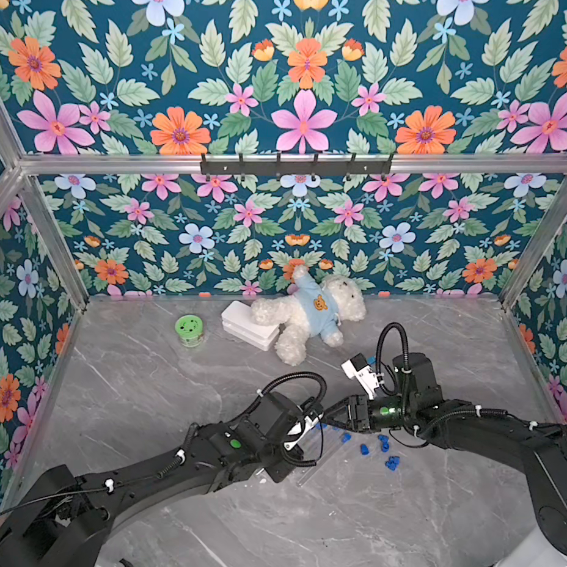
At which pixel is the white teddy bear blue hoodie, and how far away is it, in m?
(311, 308), 1.093 m
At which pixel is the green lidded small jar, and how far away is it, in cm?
(189, 327), 110.5 cm
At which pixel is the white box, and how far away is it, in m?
(239, 321), 1.117 m
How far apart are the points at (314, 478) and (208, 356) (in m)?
0.397
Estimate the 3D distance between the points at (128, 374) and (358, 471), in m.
0.579
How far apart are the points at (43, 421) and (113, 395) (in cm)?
17.8
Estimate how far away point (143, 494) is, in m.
0.487
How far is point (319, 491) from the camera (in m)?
0.897
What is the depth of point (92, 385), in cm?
105.8
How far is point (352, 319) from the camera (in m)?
1.154
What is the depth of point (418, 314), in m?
1.195
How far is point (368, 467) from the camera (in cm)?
92.7
